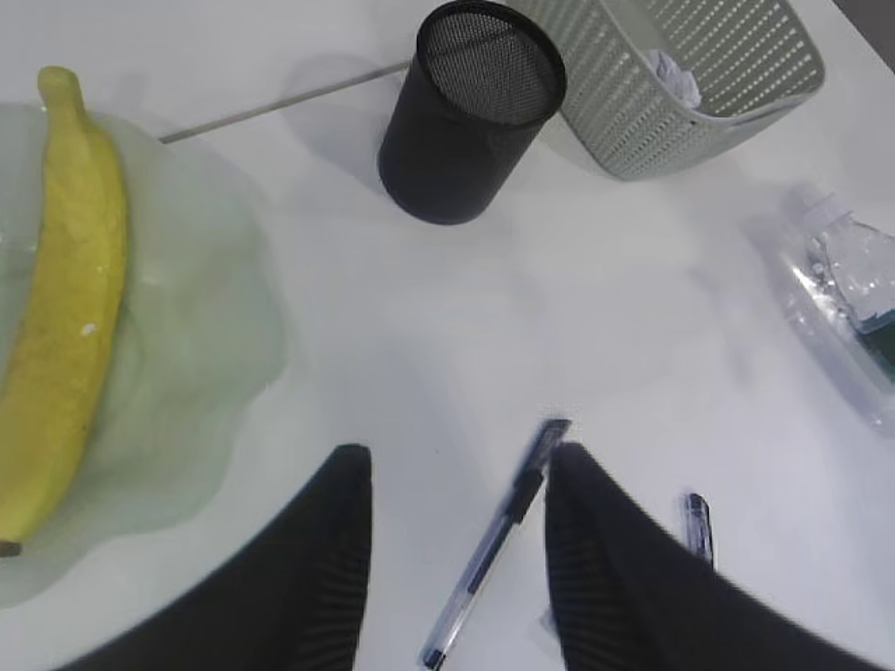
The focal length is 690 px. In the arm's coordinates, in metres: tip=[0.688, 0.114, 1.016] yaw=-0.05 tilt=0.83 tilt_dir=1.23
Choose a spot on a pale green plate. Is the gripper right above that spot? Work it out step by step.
Pale green plate: pixel (200, 345)
Where the gripper would land: (302, 573)
Gap right in the image: about -0.061 m
Gap up in the image: about 0.104 m
Image right, in the arm's axes = (cos(yaw), sin(yaw)) = (cos(-0.05), sin(-0.05)) = (0.999, -0.050)
Image up, in the arm's axes = (-sin(yaw), cos(yaw)) = (0.050, 0.999)
Move = gap right * image right + gap up * image up = -0.061 * (0.999, -0.050) + 0.104 * (0.050, 0.999) = (-0.056, 0.107) m
Target = tip + move = (0.688, 0.114) + (-0.056, 0.107) = (0.632, 0.221) m
Distance to move = sqrt((-0.056)^2 + 0.107^2) = 0.121 m
Lined up (within 0.02 m)? 0.121 >= 0.02, so no
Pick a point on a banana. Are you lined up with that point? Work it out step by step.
Banana: pixel (58, 366)
Where the gripper would land: (302, 573)
Gap right in the image: about -0.113 m
Gap up in the image: about 0.076 m
Image right, in the arm's axes = (cos(yaw), sin(yaw)) = (cos(-0.05), sin(-0.05)) = (0.999, -0.050)
Image up, in the arm's axes = (-sin(yaw), cos(yaw)) = (0.050, 0.999)
Move = gap right * image right + gap up * image up = -0.113 * (0.999, -0.050) + 0.076 * (0.050, 0.999) = (-0.109, 0.082) m
Target = tip + move = (0.688, 0.114) + (-0.109, 0.082) = (0.579, 0.196) m
Distance to move = sqrt((-0.109)^2 + 0.082^2) = 0.136 m
Lined up (within 0.02 m)? 0.136 >= 0.02, so no
